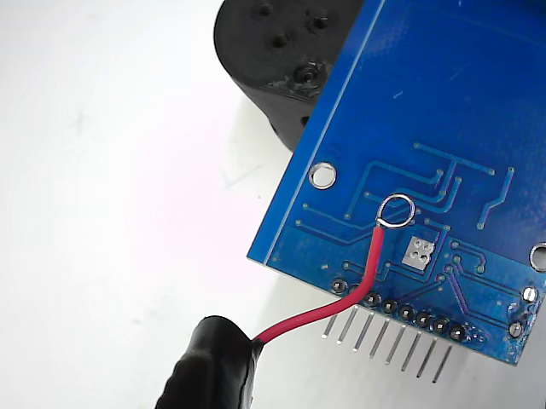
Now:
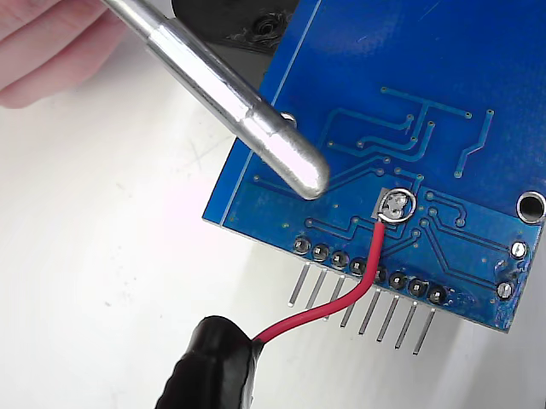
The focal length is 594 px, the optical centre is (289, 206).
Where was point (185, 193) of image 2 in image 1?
[215, 221]
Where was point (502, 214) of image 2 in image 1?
[516, 262]
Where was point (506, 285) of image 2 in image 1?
[517, 325]
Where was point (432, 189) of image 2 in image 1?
[456, 239]
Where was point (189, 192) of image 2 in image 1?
[219, 221]
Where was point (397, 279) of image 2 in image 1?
[423, 319]
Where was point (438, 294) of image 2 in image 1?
[458, 332]
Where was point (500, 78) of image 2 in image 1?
[521, 138]
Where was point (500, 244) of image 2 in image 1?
[513, 289]
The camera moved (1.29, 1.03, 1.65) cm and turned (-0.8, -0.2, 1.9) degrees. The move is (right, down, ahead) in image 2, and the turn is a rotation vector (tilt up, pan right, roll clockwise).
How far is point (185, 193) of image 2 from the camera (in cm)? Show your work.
Match in image 1: (215, 221)
Lens distortion: small
With the camera's turn undone = (215, 221) rotated by (0.8, 0.2, -1.9) degrees = (218, 215)
Shift in x = 218 - 185 = 33 px
Pixels from centre = 218 - 289 = -71 px
Depth = (focal length × move right - pixels from centre × move ahead) / shift = (594 × 1.29 - (-71) × 1.65) / 33 = (766.26 - (-117.15)) / 33 = 883.41 / 33 = 26.8 cm
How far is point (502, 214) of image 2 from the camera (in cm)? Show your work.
Match in image 1: (516, 262)
Lens distortion: too large to triangulate
Estimated depth ≈ 14.6 cm
